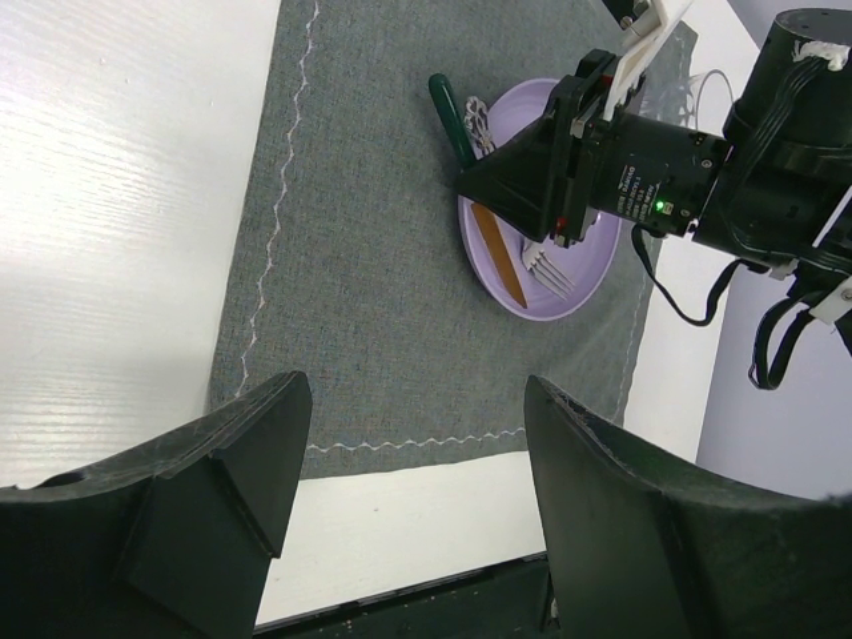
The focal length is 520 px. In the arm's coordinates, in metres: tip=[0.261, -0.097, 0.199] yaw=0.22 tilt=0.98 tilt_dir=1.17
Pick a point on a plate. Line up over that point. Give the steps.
Plate: at (587, 260)
Going straight down, the gripper lands at: (204, 313)
Offset right in the image: about 0.355 m
Offset up in the image: about 0.027 m
Image right, in the arm's axes = (cos(yaw), sin(yaw)) = (cos(0.22), sin(0.22)) = (0.976, 0.218)
Image up, in the arm's axes = (-sin(yaw), cos(yaw)) = (-0.218, 0.976)
Move = offset right * image right + offset up * image up = 0.355 * (0.976, 0.218) + 0.027 * (-0.218, 0.976) = (0.341, 0.104) m
New position = tip + move = (0.261, -0.097) + (0.341, 0.104) = (0.602, 0.007) m
Distance to move = sqrt(0.341^2 + 0.104^2) = 0.357 m
Lined up before the move (within 0.02 m)? 0.357 >= 0.02, so no
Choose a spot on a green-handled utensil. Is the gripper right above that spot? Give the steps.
Green-handled utensil: at (445, 103)
Going straight down, the gripper lands at: (204, 313)
Offset right in the image: about 0.163 m
Offset up in the image: about 0.139 m
Image right, in the arm's axes = (cos(yaw), sin(yaw)) = (cos(0.22), sin(0.22)) = (0.976, 0.218)
Image up, in the arm's axes = (-sin(yaw), cos(yaw)) = (-0.218, 0.976)
Move = offset right * image right + offset up * image up = 0.163 * (0.976, 0.218) + 0.139 * (-0.218, 0.976) = (0.129, 0.171) m
New position = tip + move = (0.261, -0.097) + (0.129, 0.171) = (0.390, 0.074) m
Distance to move = sqrt(0.129^2 + 0.171^2) = 0.214 m
Lined up (within 0.02 m)? 0.214 >= 0.02, so no
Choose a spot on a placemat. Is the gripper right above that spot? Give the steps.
Placemat: at (356, 292)
Going straight down, the gripper lands at: (204, 313)
Offset right in the image: about 0.101 m
Offset up in the image: about 0.007 m
Image right, in the arm's axes = (cos(yaw), sin(yaw)) = (cos(0.22), sin(0.22)) = (0.976, 0.218)
Image up, in the arm's axes = (-sin(yaw), cos(yaw)) = (-0.218, 0.976)
Move = offset right * image right + offset up * image up = 0.101 * (0.976, 0.218) + 0.007 * (-0.218, 0.976) = (0.097, 0.029) m
New position = tip + move = (0.261, -0.097) + (0.097, 0.029) = (0.358, -0.068) m
Distance to move = sqrt(0.097^2 + 0.029^2) = 0.101 m
Lined up (within 0.02 m)? 0.101 >= 0.02, so no
